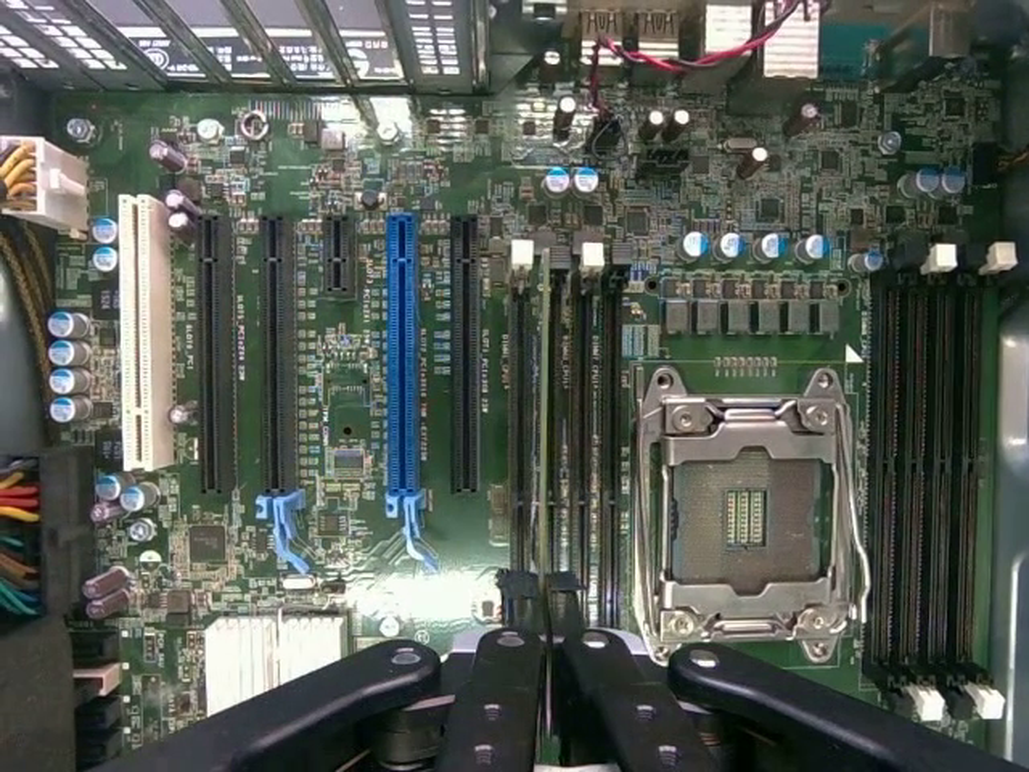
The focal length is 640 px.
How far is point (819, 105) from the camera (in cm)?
21.7
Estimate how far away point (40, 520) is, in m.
0.188
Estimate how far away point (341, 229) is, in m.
0.205
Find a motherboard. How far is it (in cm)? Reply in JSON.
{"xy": [420, 354], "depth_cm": 21.4}
